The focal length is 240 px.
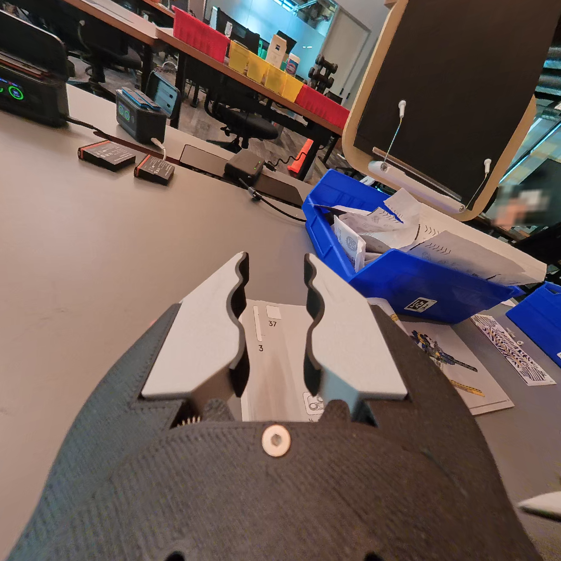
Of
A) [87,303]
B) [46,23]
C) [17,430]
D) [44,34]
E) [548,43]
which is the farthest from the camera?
[46,23]

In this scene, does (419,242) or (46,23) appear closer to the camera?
(419,242)

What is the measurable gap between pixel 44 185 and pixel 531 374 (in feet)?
2.416

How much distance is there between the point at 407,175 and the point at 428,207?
172 mm

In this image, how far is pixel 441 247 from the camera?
259 millimetres

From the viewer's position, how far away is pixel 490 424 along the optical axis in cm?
27.3

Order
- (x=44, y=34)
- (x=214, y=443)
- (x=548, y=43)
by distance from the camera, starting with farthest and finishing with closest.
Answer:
(x=548, y=43) > (x=44, y=34) > (x=214, y=443)

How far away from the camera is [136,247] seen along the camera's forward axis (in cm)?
23.5

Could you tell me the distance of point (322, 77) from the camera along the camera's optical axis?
66.13 inches

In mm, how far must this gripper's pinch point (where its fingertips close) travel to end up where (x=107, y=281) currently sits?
151

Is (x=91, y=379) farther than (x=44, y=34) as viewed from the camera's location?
No

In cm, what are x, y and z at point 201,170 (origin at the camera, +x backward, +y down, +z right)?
(-42.3, -19.8, -14.2)

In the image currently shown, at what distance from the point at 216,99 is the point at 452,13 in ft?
6.534

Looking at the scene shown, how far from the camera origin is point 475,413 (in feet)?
0.889

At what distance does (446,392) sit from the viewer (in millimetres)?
64

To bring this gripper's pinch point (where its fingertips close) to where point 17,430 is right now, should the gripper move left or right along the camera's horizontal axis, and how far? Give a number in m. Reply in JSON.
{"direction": "left", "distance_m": 0.133}

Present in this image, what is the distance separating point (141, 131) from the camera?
1.245ft

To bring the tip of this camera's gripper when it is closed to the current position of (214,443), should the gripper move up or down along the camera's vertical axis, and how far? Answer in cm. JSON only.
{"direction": "down", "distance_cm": 4.9}

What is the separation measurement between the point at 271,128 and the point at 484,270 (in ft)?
7.758

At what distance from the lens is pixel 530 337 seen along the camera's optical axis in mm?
521

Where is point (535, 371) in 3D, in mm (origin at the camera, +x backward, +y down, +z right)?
(-417, 161, 453)

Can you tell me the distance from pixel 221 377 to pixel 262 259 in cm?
24.9

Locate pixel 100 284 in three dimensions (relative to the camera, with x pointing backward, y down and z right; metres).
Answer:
(-0.192, 0.003, -0.146)

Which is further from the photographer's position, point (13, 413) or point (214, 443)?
point (13, 413)

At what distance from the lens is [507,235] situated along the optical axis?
7.767 ft

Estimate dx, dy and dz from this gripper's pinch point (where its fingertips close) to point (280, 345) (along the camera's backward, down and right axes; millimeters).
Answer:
(-69, 75, 0)

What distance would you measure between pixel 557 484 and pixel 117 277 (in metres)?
0.490
